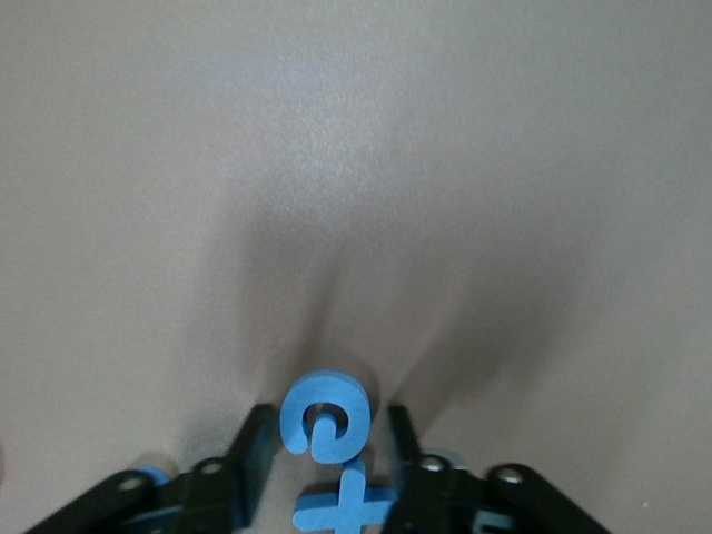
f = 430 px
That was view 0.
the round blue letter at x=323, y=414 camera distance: 5.8 inches.
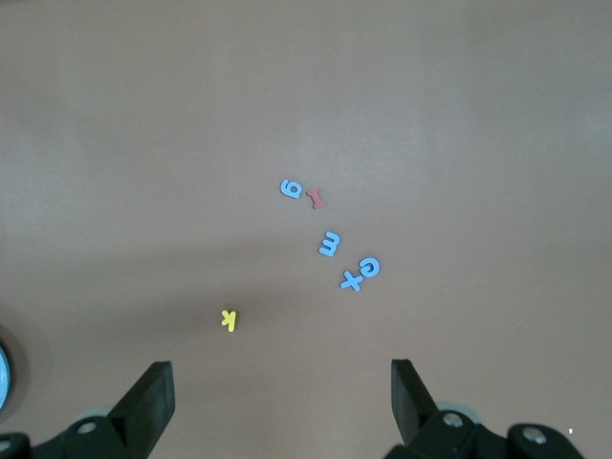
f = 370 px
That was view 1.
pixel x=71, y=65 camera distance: 23.0 inches.
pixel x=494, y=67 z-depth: 23.3 inches.
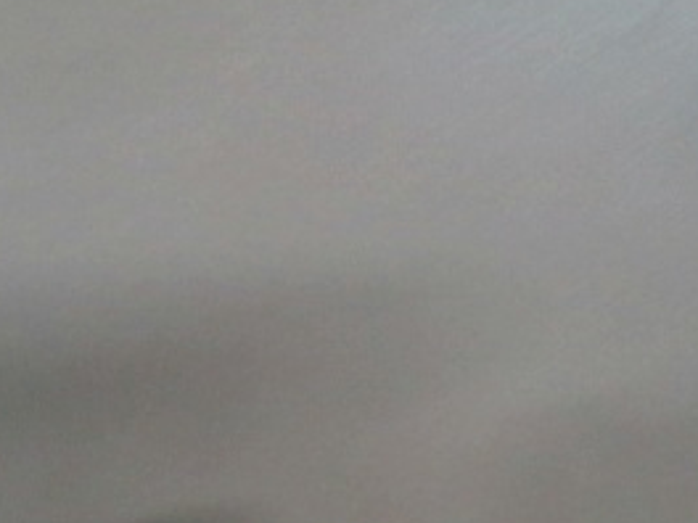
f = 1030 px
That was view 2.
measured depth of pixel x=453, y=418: 9.3 inches.
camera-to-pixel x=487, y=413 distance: 9.3 inches.
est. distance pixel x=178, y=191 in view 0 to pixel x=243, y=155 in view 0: 1.0 inches.
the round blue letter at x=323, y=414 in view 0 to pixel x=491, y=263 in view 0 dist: 3.0 inches.
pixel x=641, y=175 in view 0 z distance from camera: 5.5 inches.
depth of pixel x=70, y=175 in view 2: 9.1 inches.
